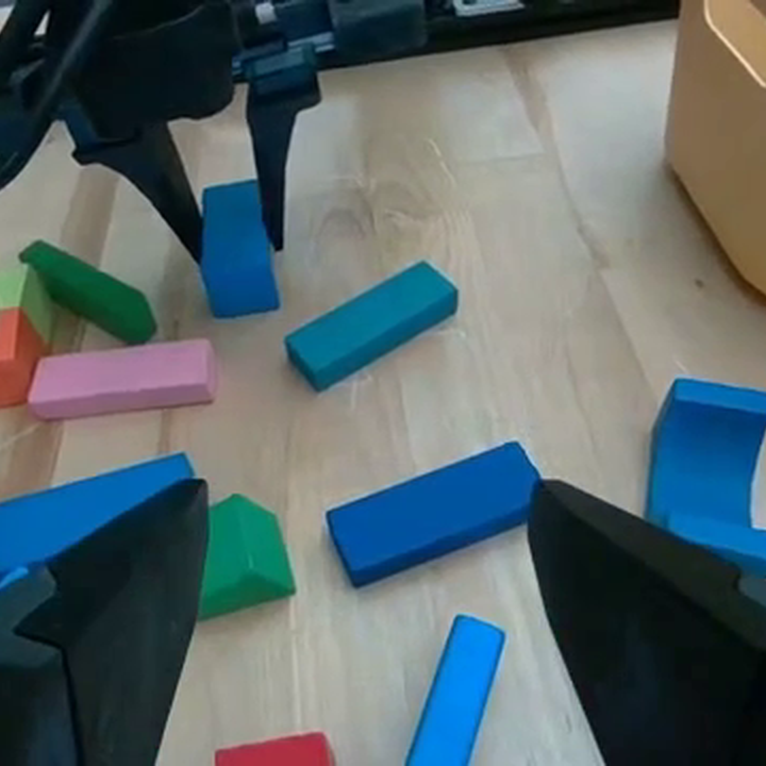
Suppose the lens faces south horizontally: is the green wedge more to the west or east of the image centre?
East.
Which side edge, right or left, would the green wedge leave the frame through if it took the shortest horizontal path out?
Left.
